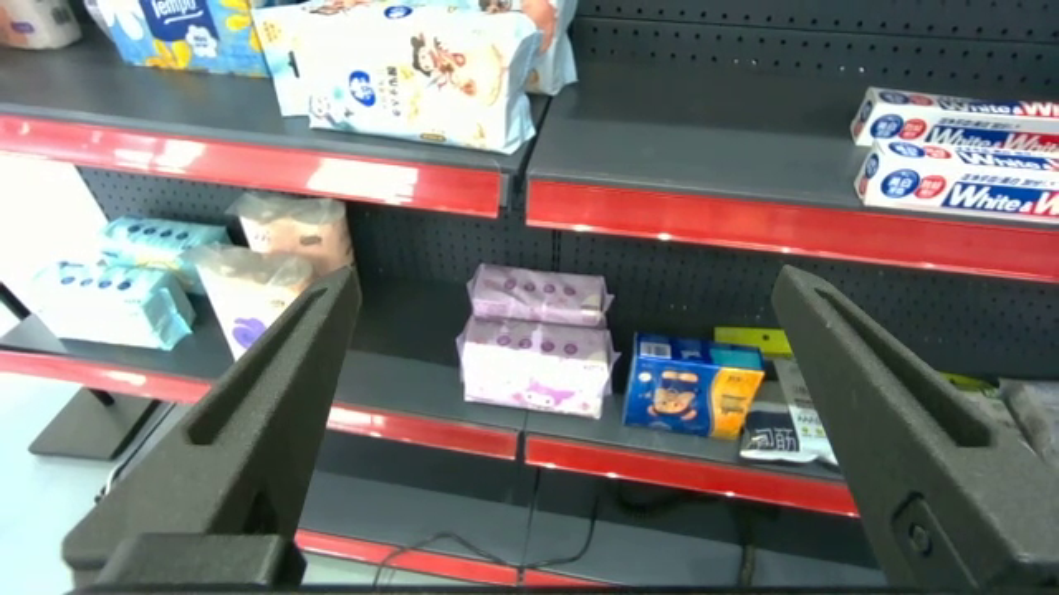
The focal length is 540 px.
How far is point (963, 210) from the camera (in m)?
0.441
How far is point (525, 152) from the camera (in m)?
0.509
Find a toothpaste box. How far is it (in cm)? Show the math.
Pixel: (962, 180)
Endpoints: (956, 212), (962, 148)
Size in the image = √((962 - 956)² + (212 - 148)²) = 64 px
True size ≈ 5.1 cm
Depth = focal length · true size / size in the image = 540 · 5.1 / 64 = 43.0 cm
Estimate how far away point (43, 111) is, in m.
0.517
